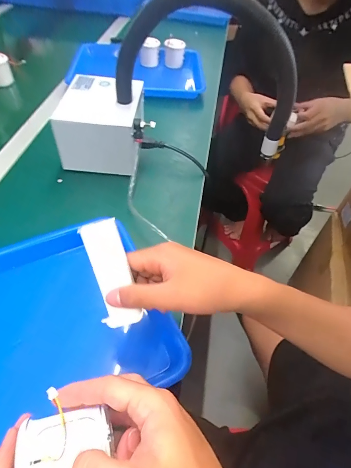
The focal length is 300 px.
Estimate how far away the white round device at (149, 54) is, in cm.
87.8
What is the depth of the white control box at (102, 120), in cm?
56.2
